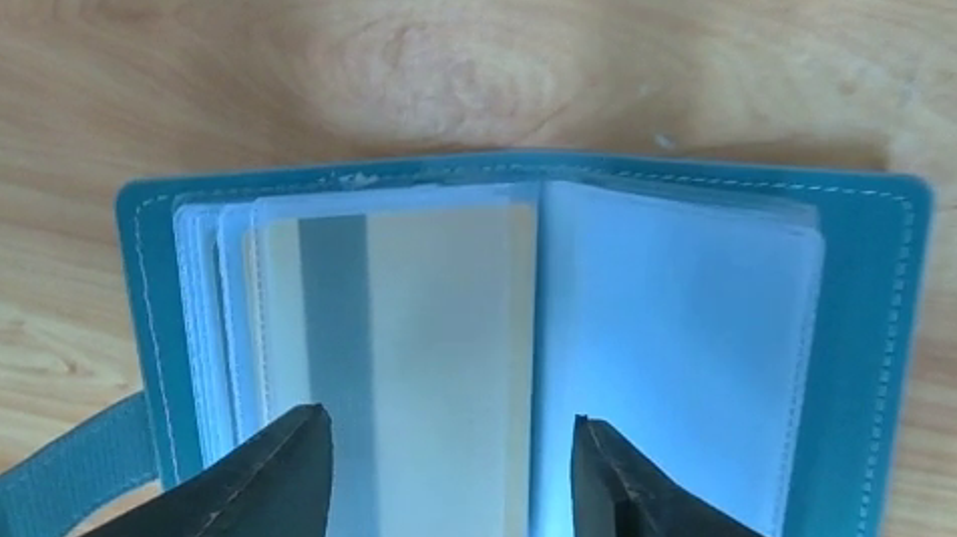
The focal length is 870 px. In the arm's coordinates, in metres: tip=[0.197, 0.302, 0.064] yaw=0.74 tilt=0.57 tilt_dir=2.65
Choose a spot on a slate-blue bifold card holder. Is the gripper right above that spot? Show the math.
Slate-blue bifold card holder: pixel (487, 294)
Where the gripper would land: (492, 353)
Offset right in the image ≈ -0.001 m
Offset up in the image ≈ 0.013 m
Image right, in the arm's axes = (cos(yaw), sin(yaw)) = (cos(0.74), sin(0.74)) = (0.738, 0.674)
Image up, in the arm's axes = (-sin(yaw), cos(yaw)) = (-0.674, 0.738)
Move = offset right · image right + offset up · image up = -0.001 · (0.738, 0.674) + 0.013 · (-0.674, 0.738) = (-0.010, 0.009) m
Target = tip + move = (0.197, 0.302) + (-0.010, 0.009) = (0.187, 0.311) m
Distance to move = √((-0.010)² + 0.009²) = 0.013 m
Lined up (within 0.02 m)? 0.013 < 0.02, so yes
